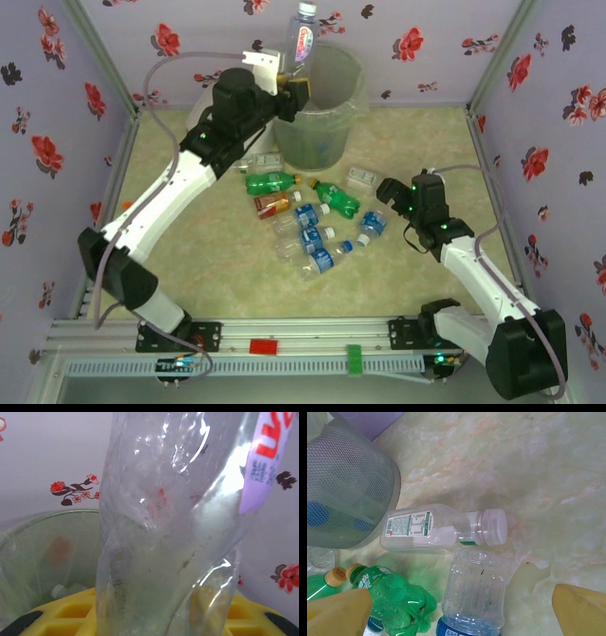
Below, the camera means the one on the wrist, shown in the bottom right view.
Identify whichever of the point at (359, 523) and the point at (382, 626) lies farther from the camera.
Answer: The point at (359, 523).
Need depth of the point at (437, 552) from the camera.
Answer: About 25.0 cm.
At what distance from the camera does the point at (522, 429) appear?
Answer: About 25.5 cm.
